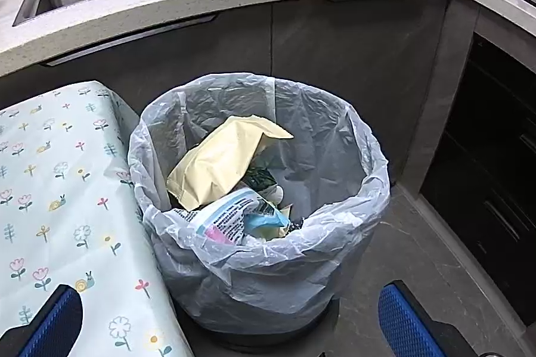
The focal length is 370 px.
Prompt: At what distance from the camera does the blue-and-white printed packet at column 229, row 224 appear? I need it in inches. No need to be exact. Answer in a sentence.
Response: The depth is 14 in.

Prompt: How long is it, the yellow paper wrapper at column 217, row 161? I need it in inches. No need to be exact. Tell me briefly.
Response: close to 5 in

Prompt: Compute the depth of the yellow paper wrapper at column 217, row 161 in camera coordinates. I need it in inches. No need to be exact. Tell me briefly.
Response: 15 in from the camera.

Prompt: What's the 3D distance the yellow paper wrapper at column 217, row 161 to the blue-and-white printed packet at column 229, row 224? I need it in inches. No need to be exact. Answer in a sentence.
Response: The distance is about 3 in.

